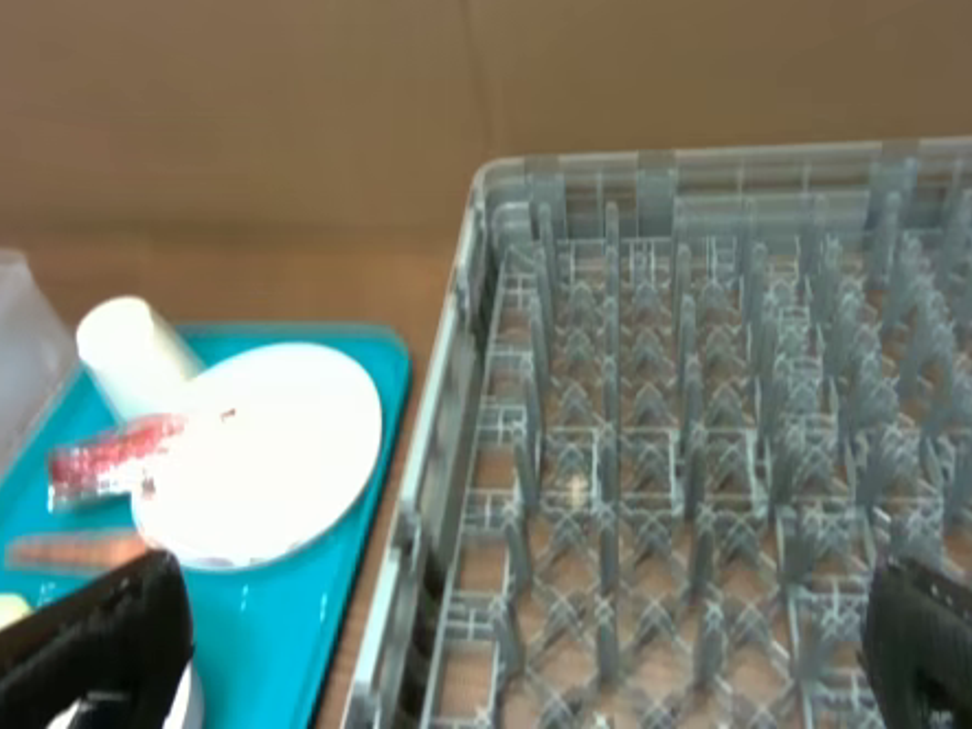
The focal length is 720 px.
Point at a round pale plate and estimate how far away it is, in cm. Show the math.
Location: (260, 488)
Edge pixels: (211, 568), (322, 346)
Span in pixels = √((322 - 211)² + (568 - 346)²) = 248 px
True span ≈ 19.0 cm
Distance from the camera = focal length × true span / span in pixels = 720 × 19.0 / 248 = 55.2 cm
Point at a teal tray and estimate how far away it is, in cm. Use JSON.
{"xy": [270, 609], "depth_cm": 45.8}
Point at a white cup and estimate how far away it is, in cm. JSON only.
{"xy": [139, 359], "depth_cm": 54.4}
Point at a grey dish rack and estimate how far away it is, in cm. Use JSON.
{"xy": [817, 356], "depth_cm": 54.2}
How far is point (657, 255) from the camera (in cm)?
62.5
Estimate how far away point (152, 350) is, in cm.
55.0
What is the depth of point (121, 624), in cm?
8.0
